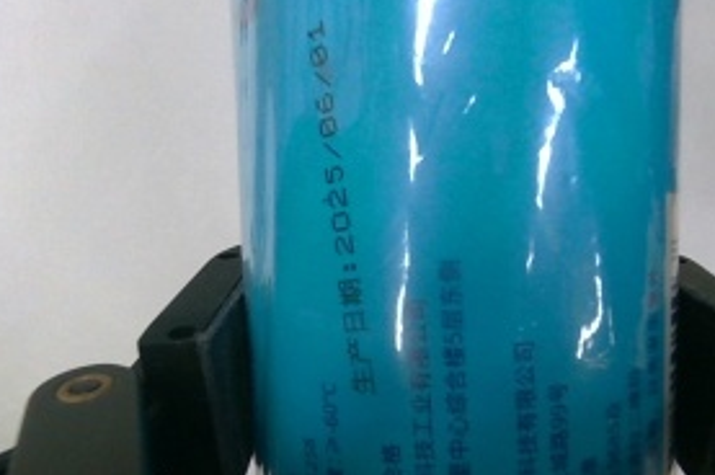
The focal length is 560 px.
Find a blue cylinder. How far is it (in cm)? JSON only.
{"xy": [458, 107], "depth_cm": 6.0}
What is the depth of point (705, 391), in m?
0.08
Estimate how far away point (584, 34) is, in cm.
6.1
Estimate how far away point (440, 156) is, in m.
0.06
